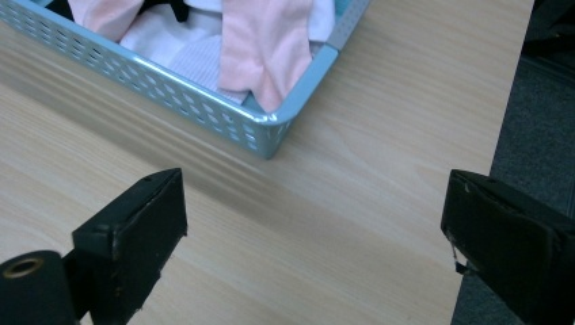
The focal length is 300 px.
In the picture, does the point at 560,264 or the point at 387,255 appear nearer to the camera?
the point at 560,264

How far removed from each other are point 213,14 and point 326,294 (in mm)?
245

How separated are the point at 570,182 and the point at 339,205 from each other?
1.094m

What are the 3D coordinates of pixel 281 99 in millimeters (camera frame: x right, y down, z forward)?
(-5, -51, 239)

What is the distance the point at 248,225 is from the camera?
219 mm

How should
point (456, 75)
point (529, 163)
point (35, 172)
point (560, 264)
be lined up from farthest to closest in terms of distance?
1. point (529, 163)
2. point (456, 75)
3. point (35, 172)
4. point (560, 264)

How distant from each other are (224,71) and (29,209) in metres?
0.178

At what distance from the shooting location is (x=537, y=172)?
92.5 centimetres

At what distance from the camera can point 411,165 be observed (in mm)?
241

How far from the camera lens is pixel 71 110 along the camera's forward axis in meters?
0.243

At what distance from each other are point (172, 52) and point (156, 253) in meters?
0.228

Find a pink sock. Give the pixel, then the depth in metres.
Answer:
(267, 46), 0.240 metres

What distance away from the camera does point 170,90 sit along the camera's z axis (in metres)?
0.193

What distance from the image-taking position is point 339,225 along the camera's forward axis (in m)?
0.222

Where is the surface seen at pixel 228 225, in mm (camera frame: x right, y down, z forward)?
(-43, 47, 218)

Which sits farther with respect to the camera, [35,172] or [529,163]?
[529,163]

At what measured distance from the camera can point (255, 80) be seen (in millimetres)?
241

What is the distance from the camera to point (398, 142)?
9.74 inches
